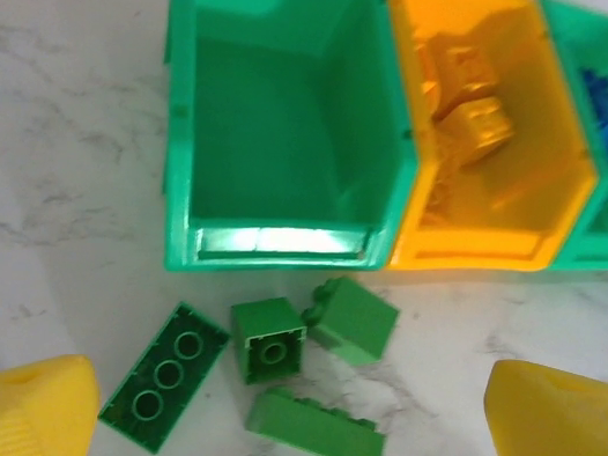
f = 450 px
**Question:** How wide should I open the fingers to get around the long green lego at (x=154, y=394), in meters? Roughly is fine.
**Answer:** approx. 0.03 m

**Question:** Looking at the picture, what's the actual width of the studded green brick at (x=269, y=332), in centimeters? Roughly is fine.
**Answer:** approx. 4 cm

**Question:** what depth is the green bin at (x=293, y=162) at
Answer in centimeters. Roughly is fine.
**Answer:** approx. 29 cm

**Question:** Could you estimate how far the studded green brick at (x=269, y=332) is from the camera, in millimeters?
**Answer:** approx. 223 mm

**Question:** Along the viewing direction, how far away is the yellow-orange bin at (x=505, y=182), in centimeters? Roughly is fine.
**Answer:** approx. 31 cm

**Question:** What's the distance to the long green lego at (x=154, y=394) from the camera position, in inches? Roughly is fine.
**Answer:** approx. 8 in

